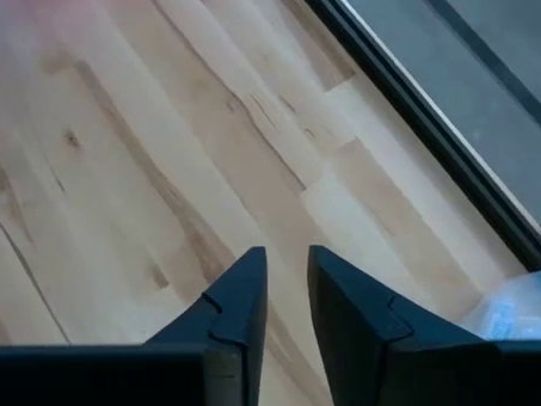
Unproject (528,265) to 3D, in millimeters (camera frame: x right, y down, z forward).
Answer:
(235, 57, 360)

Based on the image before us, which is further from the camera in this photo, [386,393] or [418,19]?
[418,19]

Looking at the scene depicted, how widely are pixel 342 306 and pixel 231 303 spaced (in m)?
0.023

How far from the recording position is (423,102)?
376 millimetres

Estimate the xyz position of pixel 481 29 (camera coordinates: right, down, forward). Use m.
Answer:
(0.837, -0.688, 1.545)

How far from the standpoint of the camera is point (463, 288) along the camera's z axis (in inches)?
13.77

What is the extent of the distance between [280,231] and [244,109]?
12.1 centimetres

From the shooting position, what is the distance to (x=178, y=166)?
34.2cm

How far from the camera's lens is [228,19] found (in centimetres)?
39.2

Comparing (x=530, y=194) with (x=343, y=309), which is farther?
(x=530, y=194)

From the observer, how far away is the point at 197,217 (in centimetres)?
33.3

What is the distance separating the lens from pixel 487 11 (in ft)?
5.164

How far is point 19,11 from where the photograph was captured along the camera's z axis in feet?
1.182

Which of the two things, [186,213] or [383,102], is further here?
[383,102]

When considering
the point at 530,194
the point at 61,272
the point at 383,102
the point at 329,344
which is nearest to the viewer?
the point at 329,344

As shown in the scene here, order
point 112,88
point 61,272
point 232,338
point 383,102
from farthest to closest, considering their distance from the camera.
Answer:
point 383,102, point 112,88, point 61,272, point 232,338

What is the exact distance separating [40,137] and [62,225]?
0.083 metres

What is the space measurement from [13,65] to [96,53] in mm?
74

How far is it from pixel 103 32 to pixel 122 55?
3.2cm

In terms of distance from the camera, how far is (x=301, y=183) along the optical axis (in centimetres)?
35.5

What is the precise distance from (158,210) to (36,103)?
0.149 m

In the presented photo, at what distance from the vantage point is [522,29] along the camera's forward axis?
1.575 metres

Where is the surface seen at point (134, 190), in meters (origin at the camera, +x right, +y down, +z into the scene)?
(-0.117, -0.011, 0.331)
